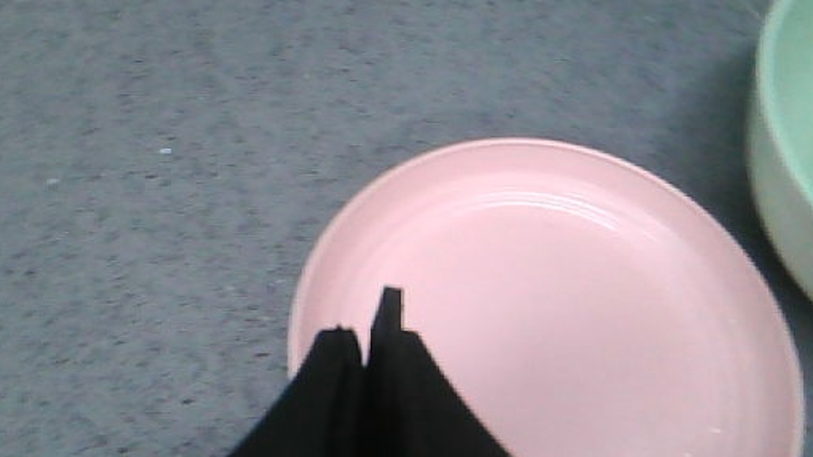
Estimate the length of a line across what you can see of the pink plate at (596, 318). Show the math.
Real size ≈ 19.9 cm
Opposite edges: (347, 204), (800, 447)
Size in the image = √((800 − 347)² + (447 − 204)²) = 514 px
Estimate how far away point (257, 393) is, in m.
0.334
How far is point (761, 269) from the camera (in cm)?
35.2
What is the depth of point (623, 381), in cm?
32.5
